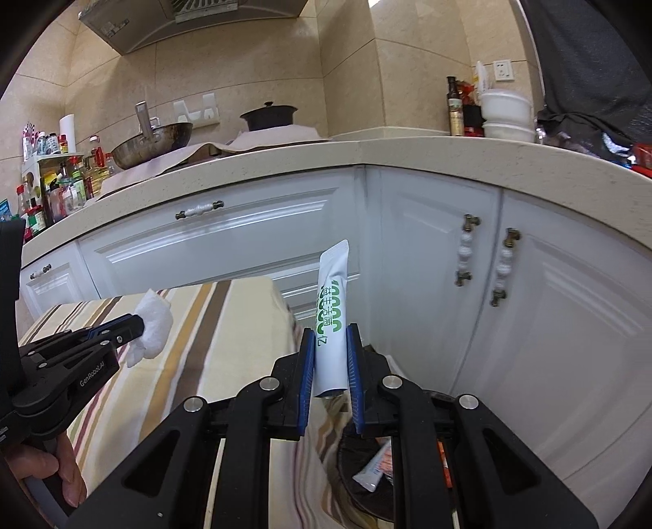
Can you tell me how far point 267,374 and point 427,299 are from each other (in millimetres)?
386

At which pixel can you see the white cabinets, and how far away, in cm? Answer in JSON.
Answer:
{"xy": [227, 244], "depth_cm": 57.7}

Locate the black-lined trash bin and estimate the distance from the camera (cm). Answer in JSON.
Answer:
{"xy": [354, 453], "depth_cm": 36.4}

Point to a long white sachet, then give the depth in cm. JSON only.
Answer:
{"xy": [332, 309], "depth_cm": 12.8}

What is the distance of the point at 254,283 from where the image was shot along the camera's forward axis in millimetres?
419

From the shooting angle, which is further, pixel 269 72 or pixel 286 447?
pixel 269 72

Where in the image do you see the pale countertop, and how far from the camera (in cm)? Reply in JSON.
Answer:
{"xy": [408, 153], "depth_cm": 40.4}

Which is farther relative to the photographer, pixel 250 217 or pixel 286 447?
pixel 250 217

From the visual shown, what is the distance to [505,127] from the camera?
0.495 meters

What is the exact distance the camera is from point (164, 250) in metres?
0.519

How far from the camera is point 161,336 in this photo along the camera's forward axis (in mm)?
181

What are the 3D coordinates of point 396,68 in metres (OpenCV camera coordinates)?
(0.209, -0.641, 0.563)

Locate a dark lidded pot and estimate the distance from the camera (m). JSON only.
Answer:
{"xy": [268, 116], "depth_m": 0.680}

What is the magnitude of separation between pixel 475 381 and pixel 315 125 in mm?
1159

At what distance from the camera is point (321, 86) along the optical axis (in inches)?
37.20

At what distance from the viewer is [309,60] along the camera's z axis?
86.2 cm

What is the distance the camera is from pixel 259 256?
0.621m

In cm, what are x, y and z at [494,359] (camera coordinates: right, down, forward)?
(28.2, 14.6, 34.1)

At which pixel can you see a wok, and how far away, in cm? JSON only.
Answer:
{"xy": [152, 143], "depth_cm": 53.0}

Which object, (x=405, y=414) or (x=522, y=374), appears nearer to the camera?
(x=405, y=414)

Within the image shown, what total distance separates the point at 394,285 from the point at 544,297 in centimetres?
41.8

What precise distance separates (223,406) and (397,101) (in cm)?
82.8

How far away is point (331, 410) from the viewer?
0.385 metres
